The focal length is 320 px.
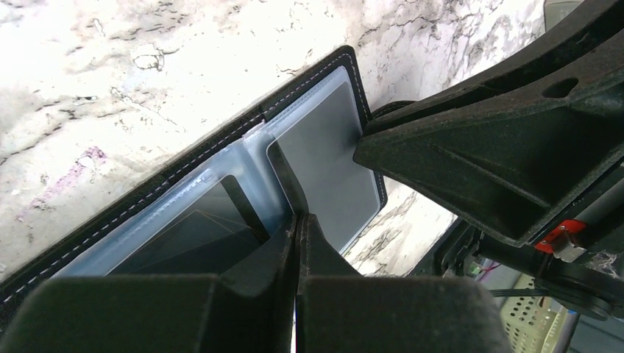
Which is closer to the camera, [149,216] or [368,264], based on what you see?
[149,216]

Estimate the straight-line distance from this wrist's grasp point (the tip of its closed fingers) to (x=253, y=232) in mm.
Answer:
25

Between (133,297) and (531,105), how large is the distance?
0.395 ft

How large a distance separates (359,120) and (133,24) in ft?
0.350

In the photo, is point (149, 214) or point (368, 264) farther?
point (368, 264)

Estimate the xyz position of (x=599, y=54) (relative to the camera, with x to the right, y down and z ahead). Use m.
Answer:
(0.088, -0.039, 0.098)

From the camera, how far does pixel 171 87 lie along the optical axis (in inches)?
3.95

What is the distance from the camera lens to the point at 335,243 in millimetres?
178

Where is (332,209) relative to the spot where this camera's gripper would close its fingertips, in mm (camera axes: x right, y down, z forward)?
(16, -3, 19)

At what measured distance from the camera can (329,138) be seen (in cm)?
15.2

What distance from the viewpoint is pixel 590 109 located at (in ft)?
0.324

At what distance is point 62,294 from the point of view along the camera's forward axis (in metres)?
0.032

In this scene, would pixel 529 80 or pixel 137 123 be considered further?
pixel 529 80

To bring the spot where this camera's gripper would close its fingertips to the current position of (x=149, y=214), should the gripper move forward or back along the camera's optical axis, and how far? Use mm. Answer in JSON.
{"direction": "back", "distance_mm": 47}

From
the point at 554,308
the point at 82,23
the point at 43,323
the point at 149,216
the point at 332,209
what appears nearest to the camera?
the point at 43,323

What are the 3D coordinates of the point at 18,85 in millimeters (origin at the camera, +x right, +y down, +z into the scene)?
(-72, -23, 76)

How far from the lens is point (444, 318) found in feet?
0.102

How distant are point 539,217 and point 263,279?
11.1 centimetres

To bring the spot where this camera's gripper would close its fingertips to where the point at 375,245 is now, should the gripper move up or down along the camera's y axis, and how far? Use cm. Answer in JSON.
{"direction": "down", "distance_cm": 2.6}

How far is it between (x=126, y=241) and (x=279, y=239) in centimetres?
4.8

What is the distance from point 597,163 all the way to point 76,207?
0.534 ft

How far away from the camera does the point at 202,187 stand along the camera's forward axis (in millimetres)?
113

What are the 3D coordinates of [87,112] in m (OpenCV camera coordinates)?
(-0.063, -0.019, 0.087)

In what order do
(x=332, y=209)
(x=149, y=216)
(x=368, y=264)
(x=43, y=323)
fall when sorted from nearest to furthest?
(x=43, y=323), (x=149, y=216), (x=332, y=209), (x=368, y=264)

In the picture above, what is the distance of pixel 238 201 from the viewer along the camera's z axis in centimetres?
12.4

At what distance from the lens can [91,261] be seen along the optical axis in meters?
0.094
